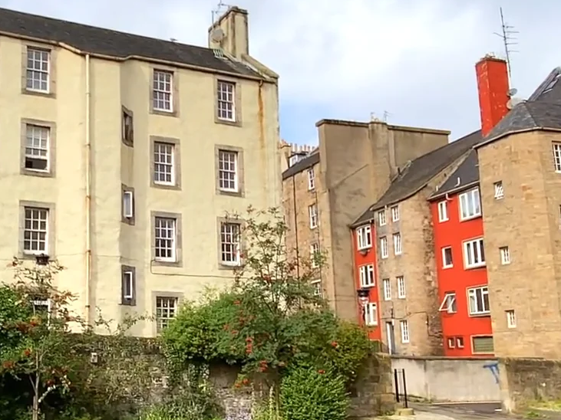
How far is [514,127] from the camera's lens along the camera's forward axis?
37.0m

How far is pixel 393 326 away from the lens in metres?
45.4

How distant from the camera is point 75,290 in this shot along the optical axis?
23.5 meters

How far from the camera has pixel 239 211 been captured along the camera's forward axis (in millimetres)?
28655

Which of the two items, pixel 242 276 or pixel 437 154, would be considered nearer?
pixel 242 276

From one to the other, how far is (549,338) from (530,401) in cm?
537

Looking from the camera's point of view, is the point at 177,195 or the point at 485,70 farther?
the point at 485,70

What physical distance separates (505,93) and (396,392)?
760 inches

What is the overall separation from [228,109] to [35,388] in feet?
61.5

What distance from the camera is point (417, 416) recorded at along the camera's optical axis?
79.6 ft

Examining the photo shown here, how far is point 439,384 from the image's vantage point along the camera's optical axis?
34.5 meters

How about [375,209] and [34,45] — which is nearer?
[34,45]

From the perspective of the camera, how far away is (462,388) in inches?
1344

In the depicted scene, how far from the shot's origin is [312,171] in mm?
50411

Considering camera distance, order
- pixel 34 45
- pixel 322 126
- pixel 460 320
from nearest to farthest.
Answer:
pixel 34 45, pixel 460 320, pixel 322 126

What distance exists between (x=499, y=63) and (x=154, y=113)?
24.4 m

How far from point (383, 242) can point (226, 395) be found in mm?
27681

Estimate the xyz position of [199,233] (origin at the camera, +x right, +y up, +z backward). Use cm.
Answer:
(-337, -95, -2743)

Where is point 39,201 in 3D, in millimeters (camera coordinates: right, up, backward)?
(-8832, 333, -23829)

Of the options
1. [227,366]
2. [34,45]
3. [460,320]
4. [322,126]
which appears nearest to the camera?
[227,366]

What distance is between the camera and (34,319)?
1440 centimetres

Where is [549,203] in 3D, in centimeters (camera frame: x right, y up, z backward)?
(1211, 20, -3539)

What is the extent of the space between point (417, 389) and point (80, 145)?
2085cm
